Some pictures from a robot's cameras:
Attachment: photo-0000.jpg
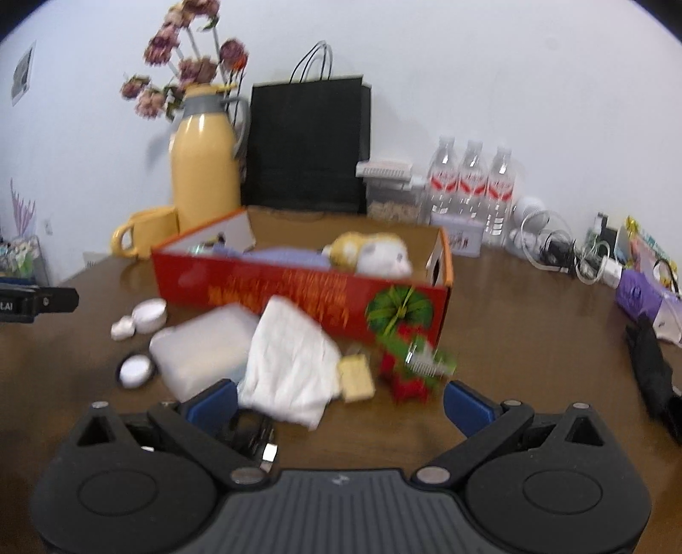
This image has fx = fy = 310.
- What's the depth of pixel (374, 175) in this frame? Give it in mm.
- 529 millimetres.
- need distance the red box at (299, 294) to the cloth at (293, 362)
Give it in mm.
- 83 millimetres.
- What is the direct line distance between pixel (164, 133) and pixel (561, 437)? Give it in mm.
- 1062 millimetres.
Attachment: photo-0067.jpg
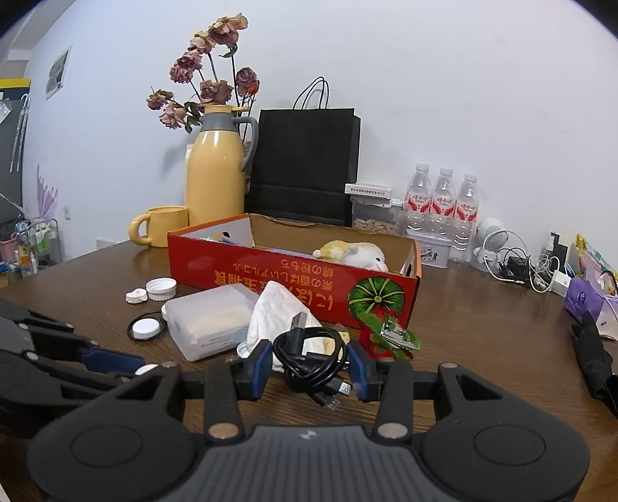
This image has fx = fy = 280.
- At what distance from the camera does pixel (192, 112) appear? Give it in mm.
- 677 millimetres.
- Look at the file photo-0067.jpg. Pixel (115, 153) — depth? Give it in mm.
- 976 millimetres.
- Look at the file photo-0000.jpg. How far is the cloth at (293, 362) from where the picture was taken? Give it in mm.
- 227 millimetres.
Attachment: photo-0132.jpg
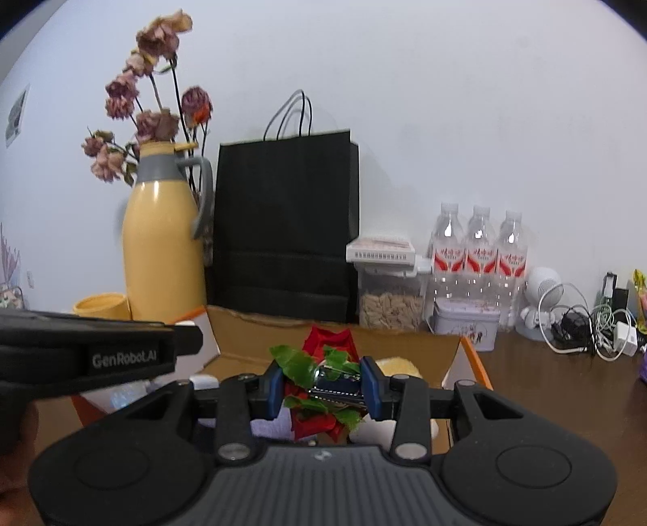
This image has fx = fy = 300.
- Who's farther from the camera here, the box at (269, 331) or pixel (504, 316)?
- Pixel (504, 316).
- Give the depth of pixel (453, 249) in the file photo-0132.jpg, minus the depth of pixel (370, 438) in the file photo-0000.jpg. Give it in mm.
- 285 millimetres.
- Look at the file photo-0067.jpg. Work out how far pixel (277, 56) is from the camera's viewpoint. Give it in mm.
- 668 millimetres.
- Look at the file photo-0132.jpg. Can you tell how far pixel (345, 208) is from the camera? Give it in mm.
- 444 millimetres.
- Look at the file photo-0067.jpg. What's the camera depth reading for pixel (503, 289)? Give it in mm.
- 499 millimetres.
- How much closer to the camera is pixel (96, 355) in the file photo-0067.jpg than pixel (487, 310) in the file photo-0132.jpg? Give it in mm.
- 255 millimetres.
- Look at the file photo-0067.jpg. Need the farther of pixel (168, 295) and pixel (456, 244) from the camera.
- Pixel (456, 244).
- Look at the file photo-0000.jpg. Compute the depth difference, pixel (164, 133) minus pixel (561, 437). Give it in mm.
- 681 millimetres.
